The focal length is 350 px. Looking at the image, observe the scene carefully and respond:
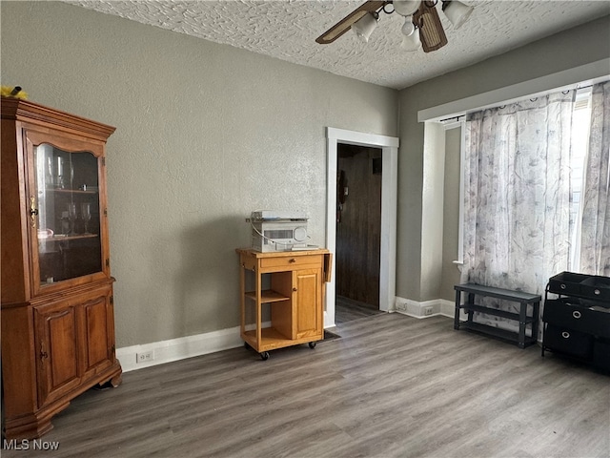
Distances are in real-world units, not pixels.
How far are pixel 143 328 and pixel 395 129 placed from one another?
12.0 feet

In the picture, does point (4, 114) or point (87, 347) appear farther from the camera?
point (87, 347)

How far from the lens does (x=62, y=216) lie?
2.23 metres

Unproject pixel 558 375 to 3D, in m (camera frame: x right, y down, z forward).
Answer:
(2.04, 1.18, 2.82)

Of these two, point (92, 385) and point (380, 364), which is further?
point (380, 364)

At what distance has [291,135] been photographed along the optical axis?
3650 mm

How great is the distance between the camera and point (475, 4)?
2600 millimetres

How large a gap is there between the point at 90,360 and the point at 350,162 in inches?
160

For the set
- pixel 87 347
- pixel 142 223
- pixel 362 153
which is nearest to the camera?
pixel 87 347

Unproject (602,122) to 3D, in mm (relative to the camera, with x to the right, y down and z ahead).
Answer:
(2535, -904, 2979)

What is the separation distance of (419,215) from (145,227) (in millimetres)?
3064

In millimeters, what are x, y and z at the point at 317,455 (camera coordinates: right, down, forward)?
(69, 1212, 1874)

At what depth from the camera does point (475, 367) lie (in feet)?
9.71

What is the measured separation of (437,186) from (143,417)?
3.87 m

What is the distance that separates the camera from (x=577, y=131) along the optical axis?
128 inches

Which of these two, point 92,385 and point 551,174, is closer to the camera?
point 92,385

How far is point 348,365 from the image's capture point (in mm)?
2980

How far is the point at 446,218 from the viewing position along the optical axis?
4453 millimetres

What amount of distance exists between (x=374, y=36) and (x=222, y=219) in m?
2.11

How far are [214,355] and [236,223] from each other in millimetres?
1222

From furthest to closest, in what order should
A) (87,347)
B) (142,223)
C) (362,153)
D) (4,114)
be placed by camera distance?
1. (362,153)
2. (142,223)
3. (87,347)
4. (4,114)

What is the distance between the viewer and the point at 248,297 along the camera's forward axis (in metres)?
3.27

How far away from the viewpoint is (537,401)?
244cm
